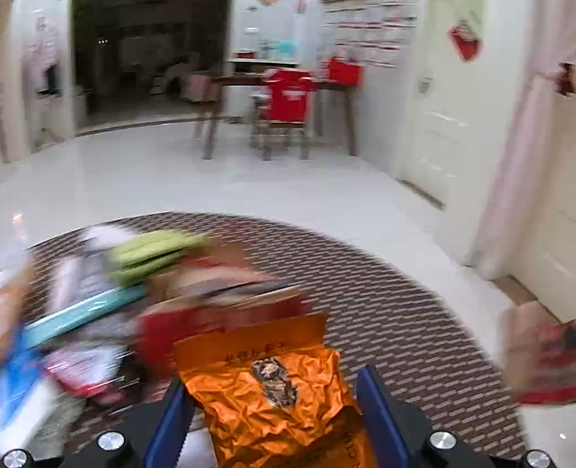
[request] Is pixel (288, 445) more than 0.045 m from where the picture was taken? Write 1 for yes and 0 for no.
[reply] 1
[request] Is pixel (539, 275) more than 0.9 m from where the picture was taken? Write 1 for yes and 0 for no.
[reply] 1
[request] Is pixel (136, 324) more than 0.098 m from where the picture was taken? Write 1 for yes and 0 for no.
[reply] 1
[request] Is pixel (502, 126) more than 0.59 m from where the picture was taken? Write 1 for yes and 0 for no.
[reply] 1
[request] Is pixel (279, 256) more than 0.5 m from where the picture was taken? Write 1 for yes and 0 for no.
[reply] 0
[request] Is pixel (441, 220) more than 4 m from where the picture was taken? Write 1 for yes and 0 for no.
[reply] 0
